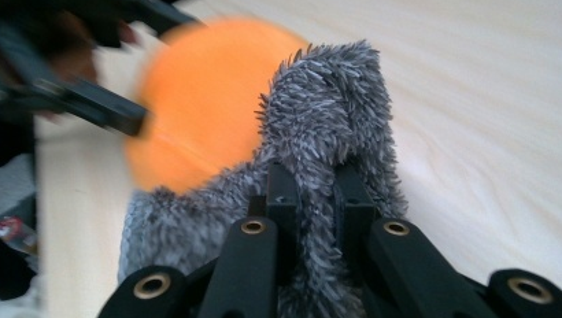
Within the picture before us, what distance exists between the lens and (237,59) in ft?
0.404

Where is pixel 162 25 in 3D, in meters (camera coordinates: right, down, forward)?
(-0.070, -0.079, 0.174)

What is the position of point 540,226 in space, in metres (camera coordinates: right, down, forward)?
(0.129, 0.034, 0.149)

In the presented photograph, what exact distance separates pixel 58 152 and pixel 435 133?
32.5cm

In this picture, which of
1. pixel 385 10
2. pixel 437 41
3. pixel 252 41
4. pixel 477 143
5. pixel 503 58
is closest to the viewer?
pixel 252 41

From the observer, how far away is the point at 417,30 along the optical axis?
11.33 inches

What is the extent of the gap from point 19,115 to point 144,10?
3.36 inches

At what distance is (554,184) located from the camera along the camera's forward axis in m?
0.161

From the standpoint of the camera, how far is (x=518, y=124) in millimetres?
192

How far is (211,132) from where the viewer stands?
119 millimetres

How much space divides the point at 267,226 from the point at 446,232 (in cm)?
12.7

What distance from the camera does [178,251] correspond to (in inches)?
3.15

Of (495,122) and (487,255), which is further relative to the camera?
(495,122)

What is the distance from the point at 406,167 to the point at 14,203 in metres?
1.654

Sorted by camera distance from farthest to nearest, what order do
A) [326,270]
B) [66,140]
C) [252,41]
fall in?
1. [66,140]
2. [252,41]
3. [326,270]

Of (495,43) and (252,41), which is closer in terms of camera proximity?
(252,41)

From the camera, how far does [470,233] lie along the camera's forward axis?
15.3 centimetres

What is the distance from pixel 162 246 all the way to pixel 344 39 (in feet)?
0.936

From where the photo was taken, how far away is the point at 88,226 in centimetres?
21.0

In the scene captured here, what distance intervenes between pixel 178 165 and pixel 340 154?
2.63 inches

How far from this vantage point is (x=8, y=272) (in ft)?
1.298

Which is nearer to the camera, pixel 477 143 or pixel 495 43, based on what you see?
pixel 477 143

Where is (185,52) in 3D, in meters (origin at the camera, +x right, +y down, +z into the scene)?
(-0.044, -0.049, 0.137)
